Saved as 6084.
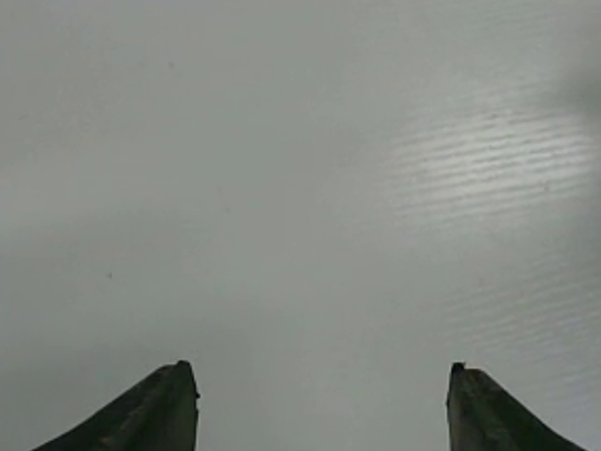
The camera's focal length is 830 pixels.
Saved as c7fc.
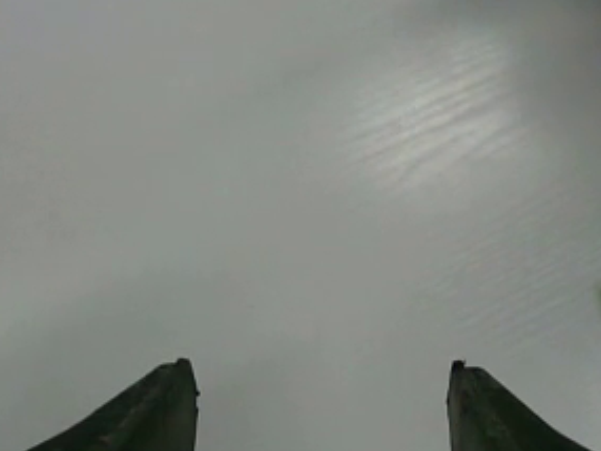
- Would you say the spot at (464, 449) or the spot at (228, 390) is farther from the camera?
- The spot at (228, 390)
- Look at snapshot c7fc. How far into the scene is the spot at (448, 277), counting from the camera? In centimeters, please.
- Approx. 33.8 cm
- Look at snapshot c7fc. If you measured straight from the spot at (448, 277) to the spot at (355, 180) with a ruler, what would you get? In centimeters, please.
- Approx. 5.5 cm
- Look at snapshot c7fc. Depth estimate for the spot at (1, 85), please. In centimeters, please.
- Approx. 33.8 cm
